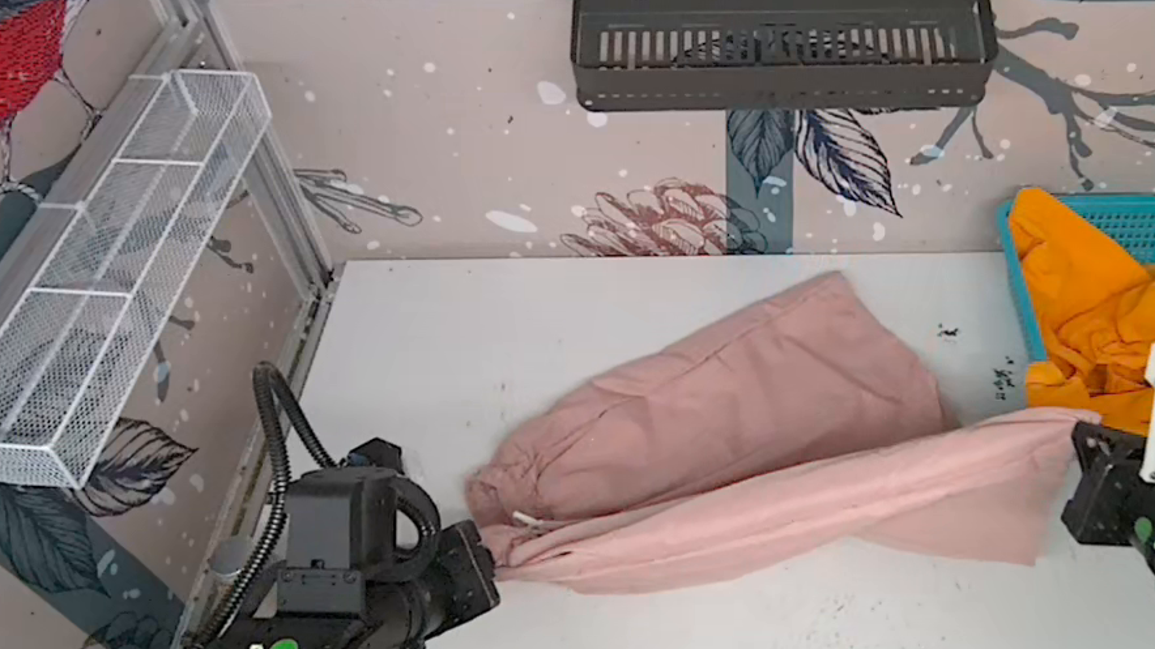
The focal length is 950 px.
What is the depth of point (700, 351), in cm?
112.0
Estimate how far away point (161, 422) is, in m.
0.956
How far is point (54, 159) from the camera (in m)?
0.816
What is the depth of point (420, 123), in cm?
111.5
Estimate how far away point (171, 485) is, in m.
0.966
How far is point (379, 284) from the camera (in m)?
1.223
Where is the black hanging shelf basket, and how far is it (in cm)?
(919, 34), 95.6 cm
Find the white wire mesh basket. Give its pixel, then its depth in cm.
(102, 265), 80.2 cm
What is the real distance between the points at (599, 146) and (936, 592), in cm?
63.1
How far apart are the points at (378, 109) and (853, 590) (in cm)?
74.6
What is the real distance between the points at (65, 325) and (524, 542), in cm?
40.2
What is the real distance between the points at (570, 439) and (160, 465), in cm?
40.6
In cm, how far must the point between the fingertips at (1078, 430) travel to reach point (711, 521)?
28.5
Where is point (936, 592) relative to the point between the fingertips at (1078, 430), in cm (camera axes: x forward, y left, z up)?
24.1, 5.2, -18.4
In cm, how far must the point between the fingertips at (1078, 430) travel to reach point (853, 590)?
32.6
